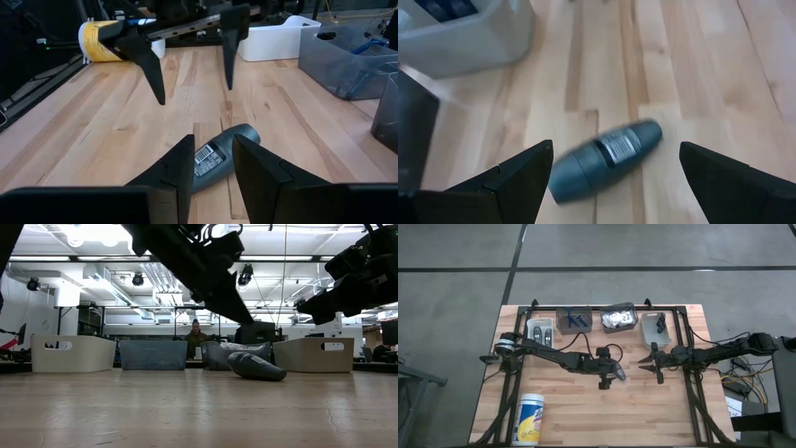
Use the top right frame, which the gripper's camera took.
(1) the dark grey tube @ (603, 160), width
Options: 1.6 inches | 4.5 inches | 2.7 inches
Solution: 1.6 inches
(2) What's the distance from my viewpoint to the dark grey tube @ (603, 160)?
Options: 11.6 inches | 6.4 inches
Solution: 6.4 inches
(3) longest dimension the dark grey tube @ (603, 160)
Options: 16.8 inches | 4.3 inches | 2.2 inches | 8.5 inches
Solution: 4.3 inches
